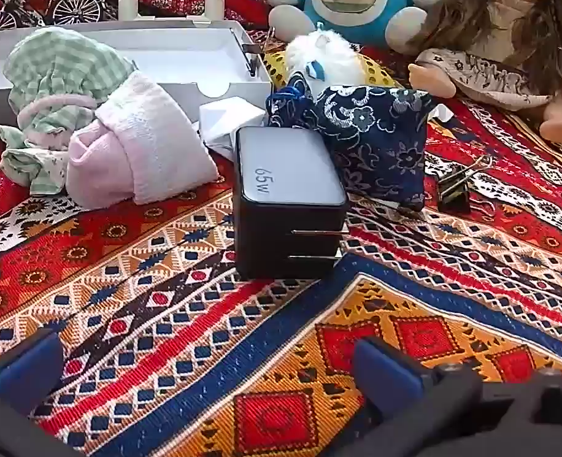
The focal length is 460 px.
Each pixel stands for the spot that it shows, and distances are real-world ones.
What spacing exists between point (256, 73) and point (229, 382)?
254mm

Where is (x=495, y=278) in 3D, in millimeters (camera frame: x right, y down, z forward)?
(105, 24, 205)

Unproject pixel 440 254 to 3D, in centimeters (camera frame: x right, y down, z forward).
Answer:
(7.8, 1.3, 21.4)

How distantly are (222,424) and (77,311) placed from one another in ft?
0.231

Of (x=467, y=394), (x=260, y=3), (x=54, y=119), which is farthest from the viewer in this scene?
(x=260, y=3)

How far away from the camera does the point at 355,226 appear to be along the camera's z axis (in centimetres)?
22.3

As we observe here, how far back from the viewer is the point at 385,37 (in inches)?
18.98

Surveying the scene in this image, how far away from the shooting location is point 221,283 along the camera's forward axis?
182 mm

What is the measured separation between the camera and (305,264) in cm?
18.6

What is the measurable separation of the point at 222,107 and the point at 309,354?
15.2 cm

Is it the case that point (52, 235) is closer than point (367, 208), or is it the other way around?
point (52, 235)

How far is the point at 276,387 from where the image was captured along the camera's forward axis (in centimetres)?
14.4

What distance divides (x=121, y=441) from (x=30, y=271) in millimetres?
90

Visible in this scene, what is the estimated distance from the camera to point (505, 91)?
1.382 feet

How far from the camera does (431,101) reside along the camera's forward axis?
0.196m

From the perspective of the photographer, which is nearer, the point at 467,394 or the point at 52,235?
the point at 467,394

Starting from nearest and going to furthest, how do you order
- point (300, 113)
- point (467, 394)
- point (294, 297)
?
point (467, 394)
point (294, 297)
point (300, 113)

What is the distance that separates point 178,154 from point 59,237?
0.218 ft

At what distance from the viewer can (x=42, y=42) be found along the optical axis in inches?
7.99

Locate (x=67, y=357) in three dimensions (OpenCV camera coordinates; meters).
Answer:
(-0.072, 0.045, 0.140)

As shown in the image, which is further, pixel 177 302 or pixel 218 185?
pixel 218 185

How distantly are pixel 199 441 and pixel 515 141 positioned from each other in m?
0.361

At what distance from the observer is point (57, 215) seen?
8.01 inches
